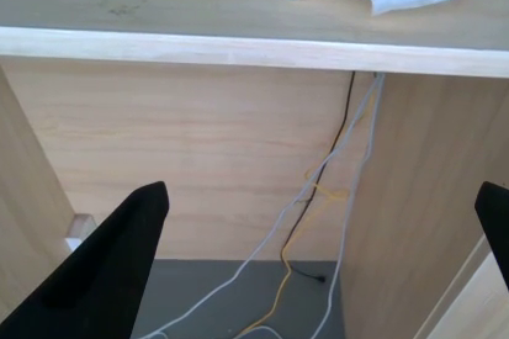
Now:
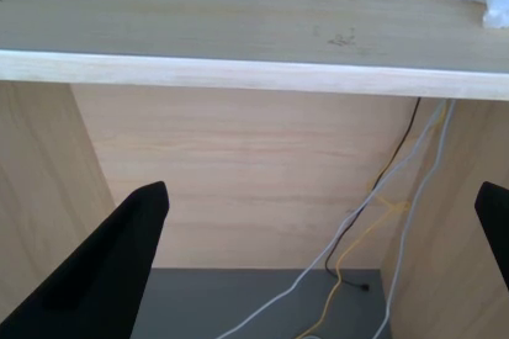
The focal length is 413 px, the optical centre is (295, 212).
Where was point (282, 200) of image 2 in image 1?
[230, 190]
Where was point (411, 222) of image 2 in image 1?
[356, 212]
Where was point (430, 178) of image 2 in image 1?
[368, 167]
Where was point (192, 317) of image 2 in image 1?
[146, 306]
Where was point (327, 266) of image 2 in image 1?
[282, 258]
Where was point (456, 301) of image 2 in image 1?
[384, 288]
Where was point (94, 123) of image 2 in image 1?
[33, 112]
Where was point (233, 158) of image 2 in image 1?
[175, 147]
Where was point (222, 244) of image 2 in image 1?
[176, 234]
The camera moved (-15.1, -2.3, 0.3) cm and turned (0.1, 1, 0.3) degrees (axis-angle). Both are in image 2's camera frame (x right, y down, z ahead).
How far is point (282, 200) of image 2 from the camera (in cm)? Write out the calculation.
Same point in image 1: (230, 190)
Lens distortion: small
Corrected for the turn = (230, 190) rotated by (-0.1, -1, -0.3) degrees = (222, 191)
Shift in x = 222 − 282 = -60 px
Pixels from centre = 222 − 295 = -73 px
Depth = (focal length × move right − pixels from centre × move ahead) ÷ shift = (413 × (-15.1) − (-73) × 0.3) ÷ (-60) = (-6236.3 − (-21.9)) ÷ (-60) = -6214.4 ÷ (-60) = 103.6 cm
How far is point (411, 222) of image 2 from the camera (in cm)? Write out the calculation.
Same point in image 1: (356, 212)
Lens distortion: small
Corrected for the turn = (356, 212) rotated by (-0.1, -1, -0.3) degrees = (349, 212)
Shift in x = 349 − 411 = -62 px
Pixels from centre = 349 − 295 = 54 px
Depth = (focal length × move right − pixels from centre × move ahead) ÷ shift = (413 × (-15.1) − 54 × 0.3) ÷ (-62) = (-6236.3 − 16.2) ÷ (-62) = -6252.5 ÷ (-62) = 100.8 cm
